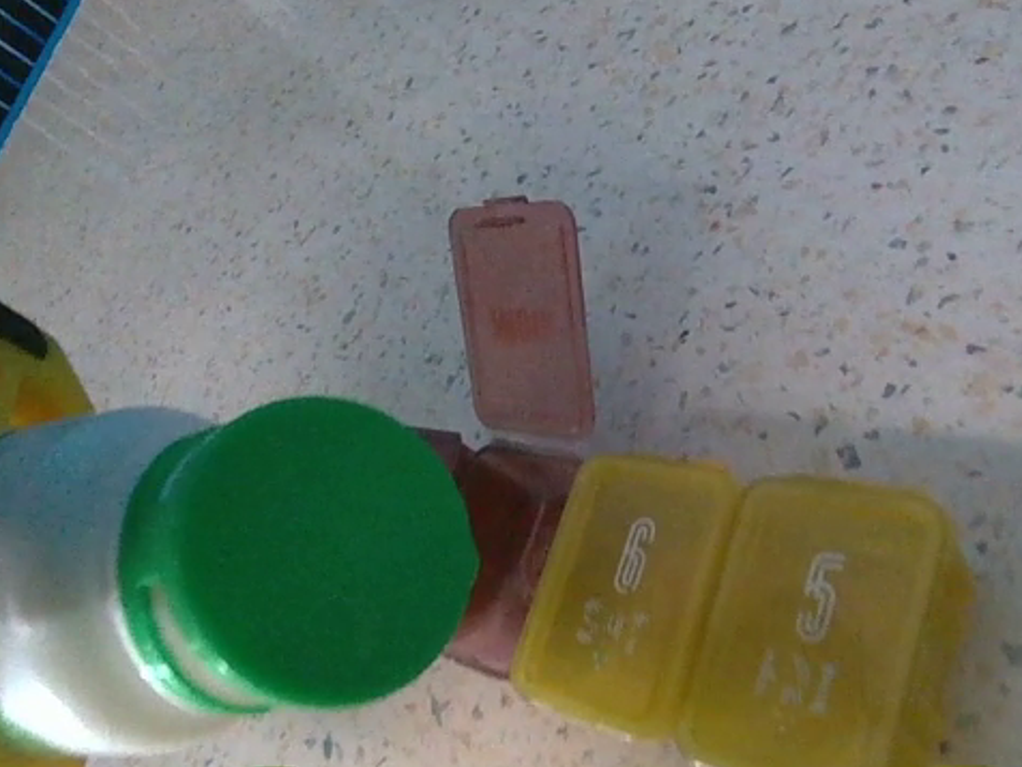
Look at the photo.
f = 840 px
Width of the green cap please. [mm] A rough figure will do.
Probably around 42 mm.
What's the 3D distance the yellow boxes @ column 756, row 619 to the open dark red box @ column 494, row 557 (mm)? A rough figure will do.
approx 47 mm
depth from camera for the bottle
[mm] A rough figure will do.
Somewhere near 100 mm.
